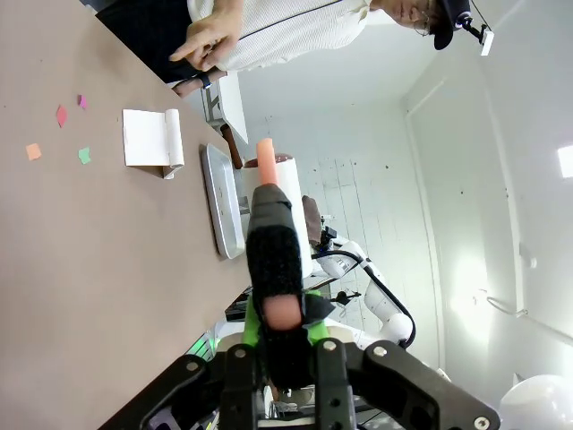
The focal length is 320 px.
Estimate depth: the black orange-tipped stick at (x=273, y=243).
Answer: 110 mm or so.
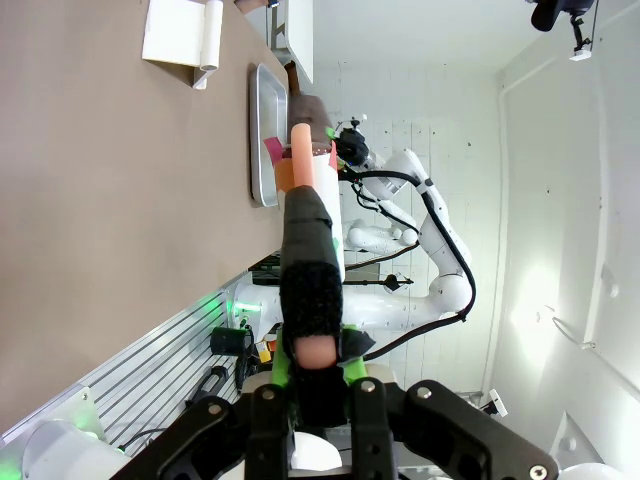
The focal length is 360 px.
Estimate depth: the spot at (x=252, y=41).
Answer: 764 mm or so.
